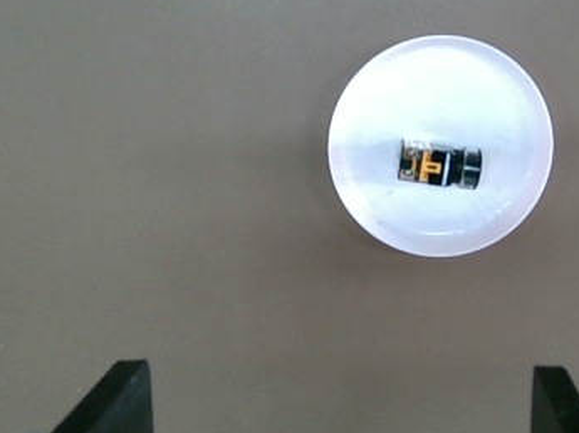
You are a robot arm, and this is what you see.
Q1. If you stretched a string from the plate at <371, 175> straight to the spot at <507, 219>, how long would it be? Answer in a sentence.
A1. It comes to 12.1 cm.

Q2. Give me the depth of the spot at <507, 219>. Answer in a sentence.
A2. Its depth is about 53.2 cm.

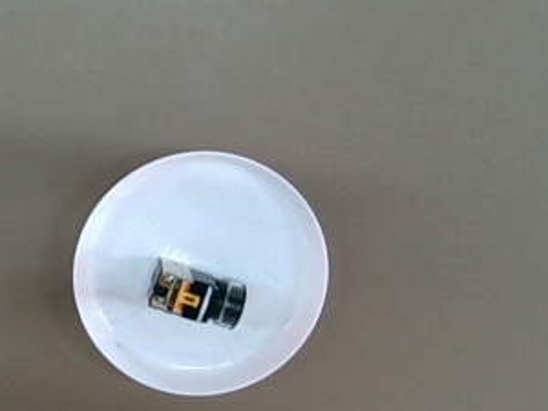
Q3. If you stretched a string from the spot at <105, 11> straight to the orange switch at <196, 296>, how long would it be? Answer in a sentence.
A3. It comes to 20.6 cm.

Q4. Give me the depth of the small pale pink plate at <207, 196>. Answer in a sentence.
A4. Its depth is about 51.0 cm.

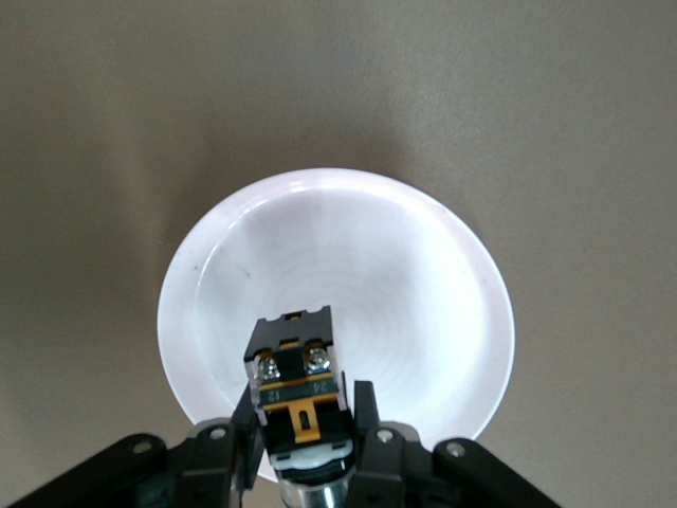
Q5. If you stretched a string from the orange switch at <296, 398> straight to the spot at <266, 326>, how long would it be? Answer in a sentence.
A5. It comes to 3.2 cm.

Q6. Give me the depth of the orange switch at <296, 398>. Answer in a sentence.
A6. Its depth is about 12.8 cm.

